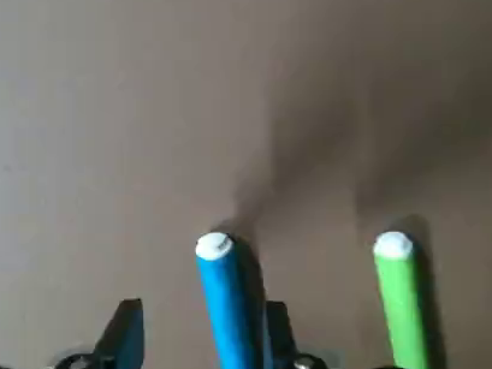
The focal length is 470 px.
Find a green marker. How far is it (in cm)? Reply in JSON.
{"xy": [393, 247], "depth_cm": 19.3}
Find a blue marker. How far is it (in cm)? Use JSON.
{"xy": [218, 259], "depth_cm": 18.6}
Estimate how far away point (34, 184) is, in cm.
18.4
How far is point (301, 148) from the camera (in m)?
0.183
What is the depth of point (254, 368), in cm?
20.5
